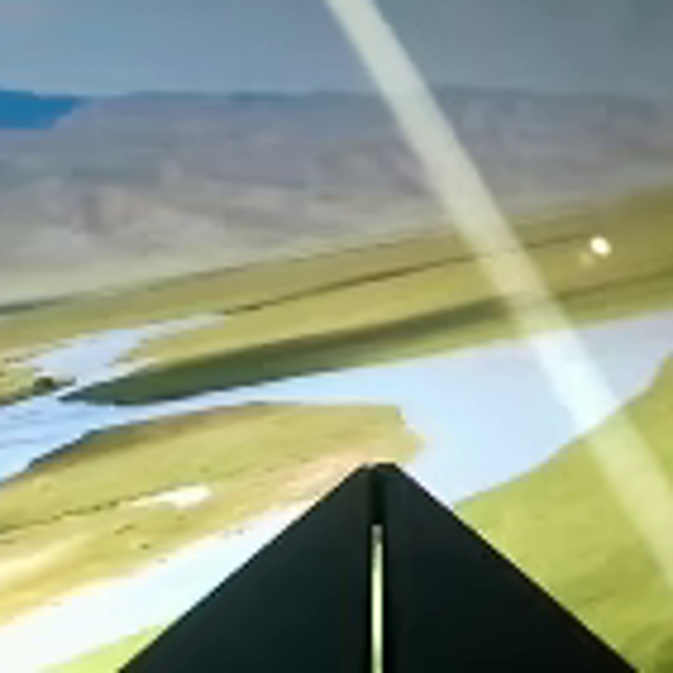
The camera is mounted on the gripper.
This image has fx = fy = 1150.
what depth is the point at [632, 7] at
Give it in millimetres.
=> 931mm
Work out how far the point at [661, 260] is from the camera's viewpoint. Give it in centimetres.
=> 75.3cm
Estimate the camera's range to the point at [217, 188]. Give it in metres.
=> 0.675m
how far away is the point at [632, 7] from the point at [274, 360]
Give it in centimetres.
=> 50.6cm
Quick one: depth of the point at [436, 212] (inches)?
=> 28.3in
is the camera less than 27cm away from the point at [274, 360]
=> No
